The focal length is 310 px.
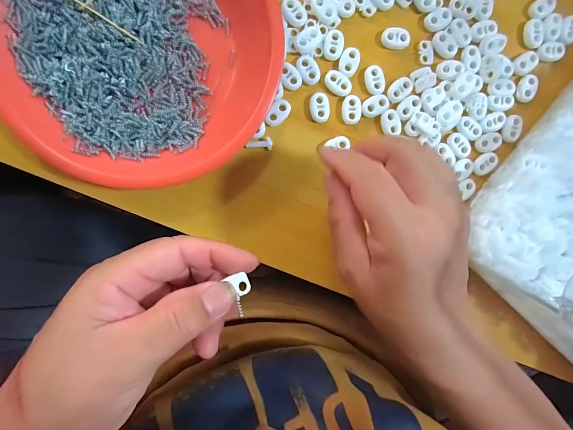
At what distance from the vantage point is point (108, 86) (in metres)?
0.225

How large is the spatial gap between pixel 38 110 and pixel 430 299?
0.274 m

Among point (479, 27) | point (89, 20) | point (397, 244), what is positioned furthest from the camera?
point (479, 27)

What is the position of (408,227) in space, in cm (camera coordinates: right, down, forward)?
(5.7, 0.6, 14.4)

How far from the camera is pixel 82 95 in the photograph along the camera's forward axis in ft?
0.732

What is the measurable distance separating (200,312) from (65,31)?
0.707ft

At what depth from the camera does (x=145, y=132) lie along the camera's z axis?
23.0cm

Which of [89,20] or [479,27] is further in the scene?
[479,27]

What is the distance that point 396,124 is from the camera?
245 millimetres

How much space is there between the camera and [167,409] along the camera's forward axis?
0.206 meters

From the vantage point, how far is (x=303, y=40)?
0.759 ft

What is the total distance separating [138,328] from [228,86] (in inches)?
6.99

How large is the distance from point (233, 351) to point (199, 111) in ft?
0.586

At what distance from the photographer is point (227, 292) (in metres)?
0.168

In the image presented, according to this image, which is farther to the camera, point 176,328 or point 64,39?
point 64,39

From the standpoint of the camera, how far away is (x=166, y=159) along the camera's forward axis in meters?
0.230

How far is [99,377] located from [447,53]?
0.306 m

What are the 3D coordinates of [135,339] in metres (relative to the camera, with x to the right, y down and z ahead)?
(-0.066, 0.054, 0.143)

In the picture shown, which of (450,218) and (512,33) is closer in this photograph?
(450,218)

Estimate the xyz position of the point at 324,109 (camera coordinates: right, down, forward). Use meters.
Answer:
(0.030, -0.082, 0.241)

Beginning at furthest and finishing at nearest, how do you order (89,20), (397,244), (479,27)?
(479,27) > (89,20) > (397,244)

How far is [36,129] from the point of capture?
21.5 centimetres

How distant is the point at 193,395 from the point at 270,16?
0.257 m
